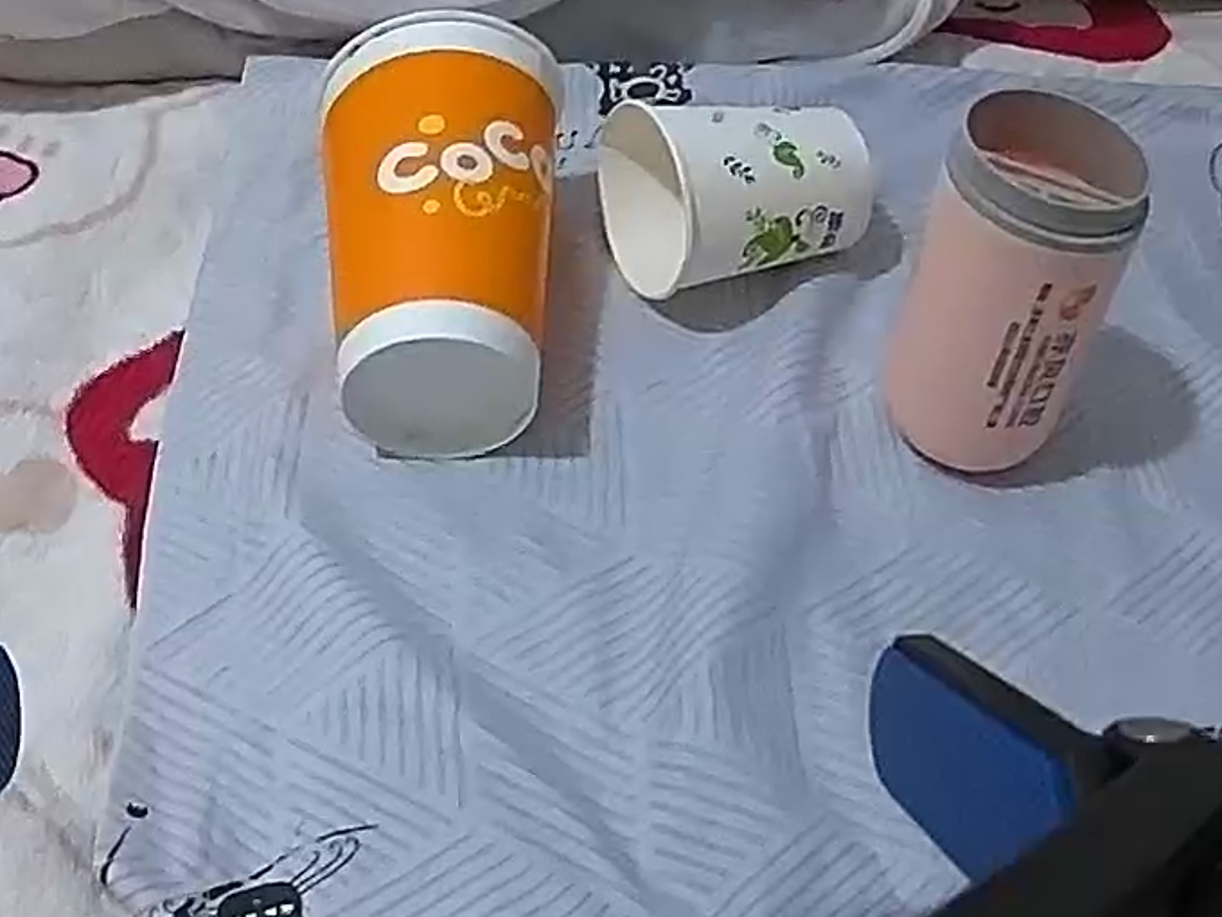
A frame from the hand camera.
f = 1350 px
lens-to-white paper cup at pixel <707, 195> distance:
0.42 metres.
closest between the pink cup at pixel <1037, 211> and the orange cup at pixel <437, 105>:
The pink cup.
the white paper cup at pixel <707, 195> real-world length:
0.10 metres.
